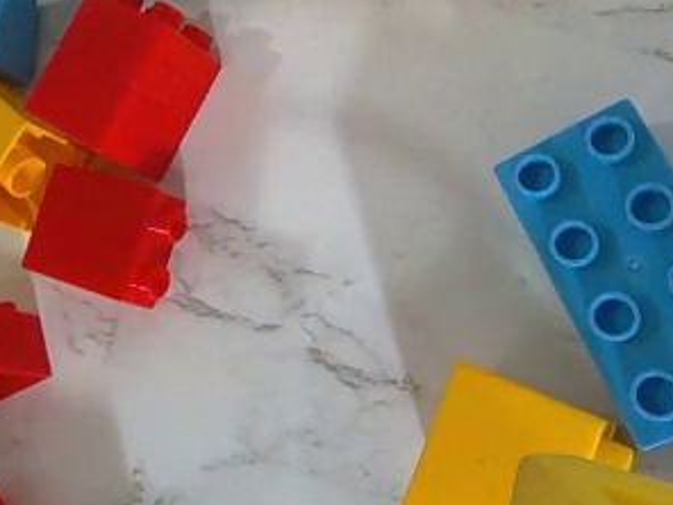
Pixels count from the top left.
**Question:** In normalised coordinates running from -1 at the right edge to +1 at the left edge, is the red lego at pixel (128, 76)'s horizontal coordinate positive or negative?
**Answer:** positive

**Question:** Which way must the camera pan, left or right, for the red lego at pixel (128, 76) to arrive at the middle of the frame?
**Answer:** left

